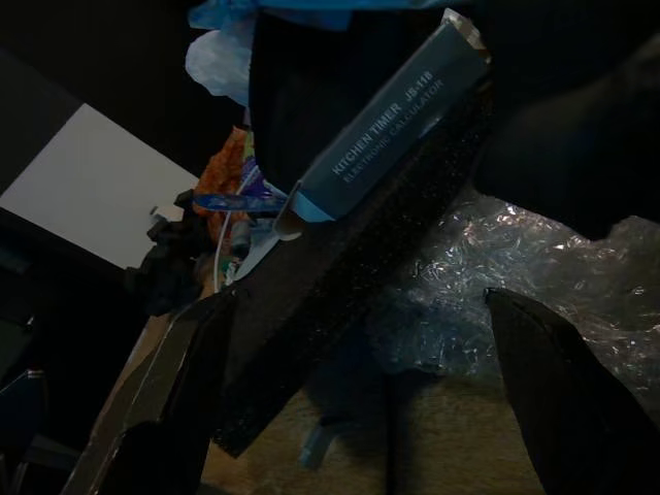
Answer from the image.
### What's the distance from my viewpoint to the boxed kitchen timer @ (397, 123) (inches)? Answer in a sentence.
I'd estimate 6.0 inches.

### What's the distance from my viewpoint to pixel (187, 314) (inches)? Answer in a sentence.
I'd estimate 3.7 inches.

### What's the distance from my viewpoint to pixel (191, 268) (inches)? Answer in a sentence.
I'd estimate 23.7 inches.

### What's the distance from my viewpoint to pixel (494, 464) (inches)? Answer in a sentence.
I'd estimate 5.6 inches.

